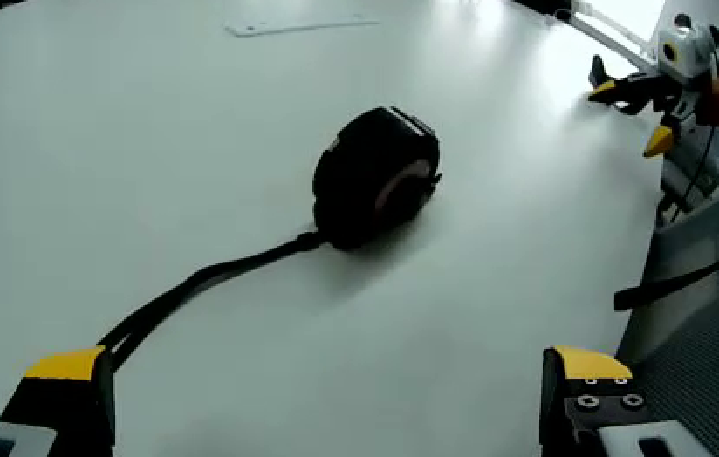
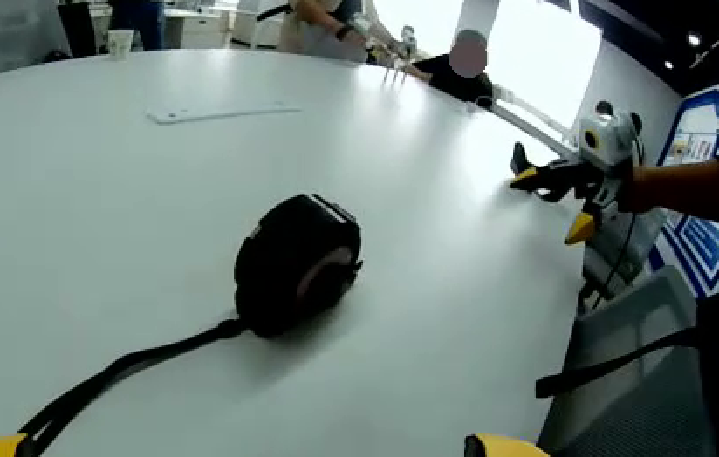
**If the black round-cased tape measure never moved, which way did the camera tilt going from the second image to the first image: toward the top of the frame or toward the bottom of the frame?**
toward the bottom of the frame

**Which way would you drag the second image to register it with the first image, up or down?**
up

